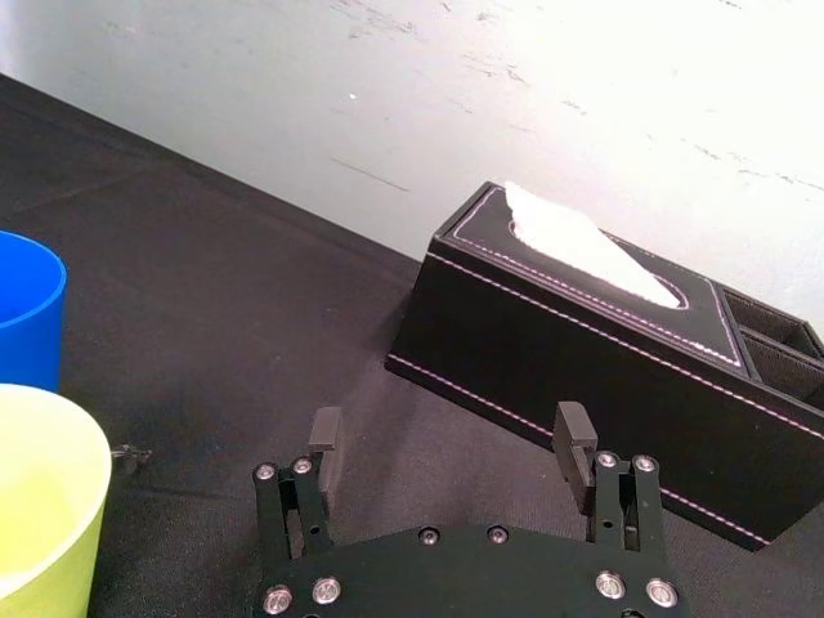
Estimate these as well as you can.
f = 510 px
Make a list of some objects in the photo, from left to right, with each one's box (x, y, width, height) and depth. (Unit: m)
1. yellow-green cup: [0, 384, 111, 234], 0.142 m
2. blue cup: [0, 230, 67, 161], 0.189 m
3. black leather tissue box: [386, 183, 438, 367], 0.246 m
4. white tissue: [505, 182, 175, 127], 0.295 m

